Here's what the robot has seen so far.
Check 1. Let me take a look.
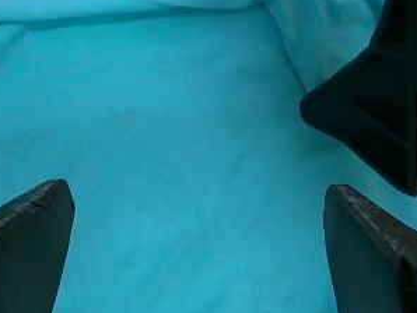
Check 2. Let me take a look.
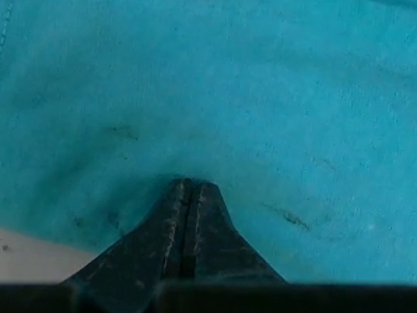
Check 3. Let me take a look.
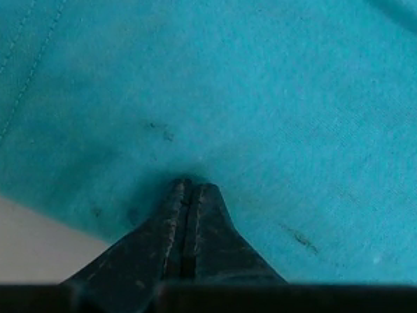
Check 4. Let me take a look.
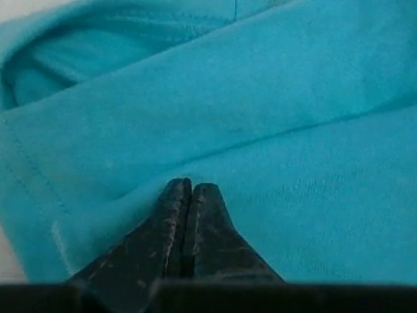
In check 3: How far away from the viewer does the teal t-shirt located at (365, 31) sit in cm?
14.3 cm
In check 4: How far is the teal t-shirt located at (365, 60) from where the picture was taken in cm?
17.5 cm
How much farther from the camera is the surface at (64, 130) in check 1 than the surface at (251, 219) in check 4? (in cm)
8.8 cm
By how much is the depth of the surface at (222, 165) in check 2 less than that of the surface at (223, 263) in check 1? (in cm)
11.8 cm
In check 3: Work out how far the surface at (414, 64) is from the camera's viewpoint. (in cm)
14.4 cm
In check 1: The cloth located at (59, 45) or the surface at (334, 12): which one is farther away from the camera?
the surface at (334, 12)
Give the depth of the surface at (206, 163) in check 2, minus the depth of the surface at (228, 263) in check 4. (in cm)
5.9 cm
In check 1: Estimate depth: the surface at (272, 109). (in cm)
28.4 cm
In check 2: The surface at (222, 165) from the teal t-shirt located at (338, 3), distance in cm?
5.3 cm
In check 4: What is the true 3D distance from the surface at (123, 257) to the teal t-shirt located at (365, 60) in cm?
11.5 cm
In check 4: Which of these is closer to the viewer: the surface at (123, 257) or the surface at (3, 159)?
the surface at (123, 257)
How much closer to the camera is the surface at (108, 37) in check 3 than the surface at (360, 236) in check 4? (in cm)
2.1 cm
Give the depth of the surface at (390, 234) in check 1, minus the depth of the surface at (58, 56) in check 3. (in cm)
-3.6 cm
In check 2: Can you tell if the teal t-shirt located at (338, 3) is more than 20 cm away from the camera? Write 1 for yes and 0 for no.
0
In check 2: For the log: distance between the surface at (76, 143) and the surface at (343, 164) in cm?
7.3 cm
